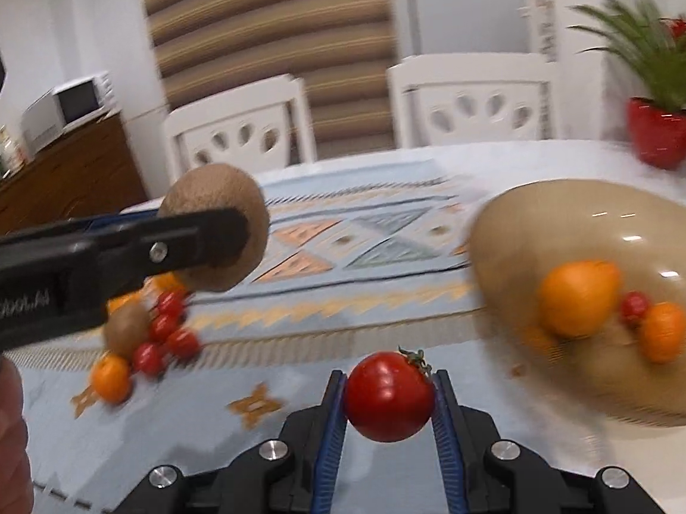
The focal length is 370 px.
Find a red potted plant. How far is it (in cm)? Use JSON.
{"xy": [663, 135], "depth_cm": 45.7}
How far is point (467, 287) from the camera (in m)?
0.309
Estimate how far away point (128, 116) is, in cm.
157.6
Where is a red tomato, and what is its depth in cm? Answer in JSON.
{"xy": [387, 397], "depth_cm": 10.5}
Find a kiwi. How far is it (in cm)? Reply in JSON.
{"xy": [216, 188], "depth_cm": 12.6}
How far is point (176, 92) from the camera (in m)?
1.546
